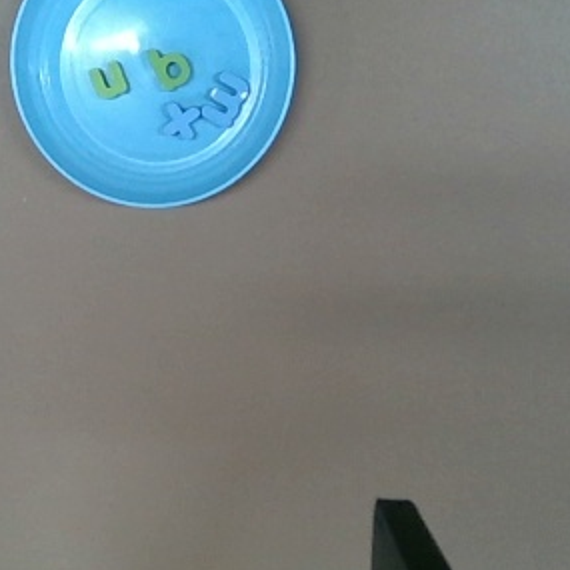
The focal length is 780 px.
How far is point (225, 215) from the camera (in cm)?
58.8
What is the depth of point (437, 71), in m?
0.56
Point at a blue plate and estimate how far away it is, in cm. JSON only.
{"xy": [153, 33], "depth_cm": 55.4}
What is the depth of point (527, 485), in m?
0.63
